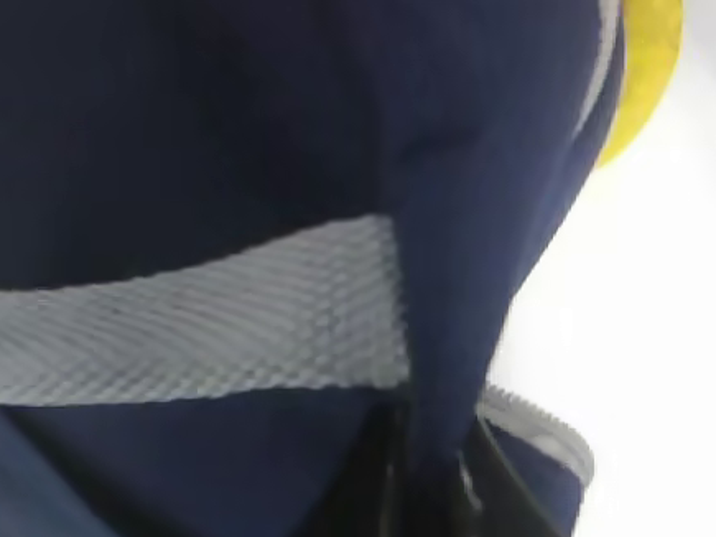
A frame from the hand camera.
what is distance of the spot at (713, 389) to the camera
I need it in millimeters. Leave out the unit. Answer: 365
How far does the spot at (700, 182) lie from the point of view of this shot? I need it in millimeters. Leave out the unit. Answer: 374
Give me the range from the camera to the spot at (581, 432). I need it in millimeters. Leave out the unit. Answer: 339
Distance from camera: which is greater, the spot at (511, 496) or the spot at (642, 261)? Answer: spot at (642, 261)
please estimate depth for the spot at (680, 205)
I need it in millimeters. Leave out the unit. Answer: 368
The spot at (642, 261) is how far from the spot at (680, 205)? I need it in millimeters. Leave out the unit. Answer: 35
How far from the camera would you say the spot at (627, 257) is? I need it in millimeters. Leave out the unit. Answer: 355
